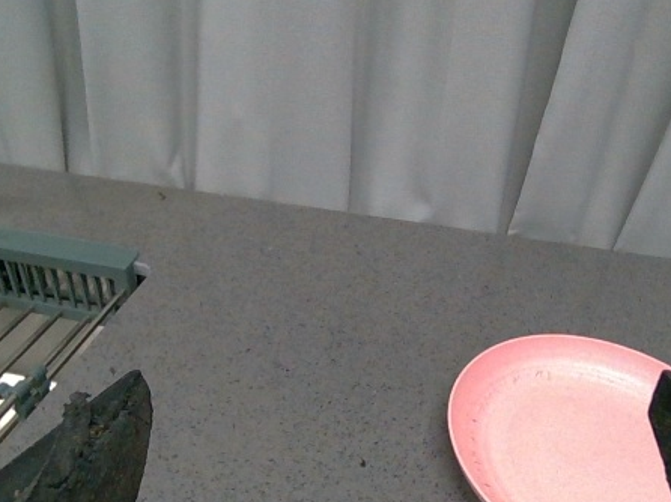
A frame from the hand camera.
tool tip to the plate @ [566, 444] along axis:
0.253 metres
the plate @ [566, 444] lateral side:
right
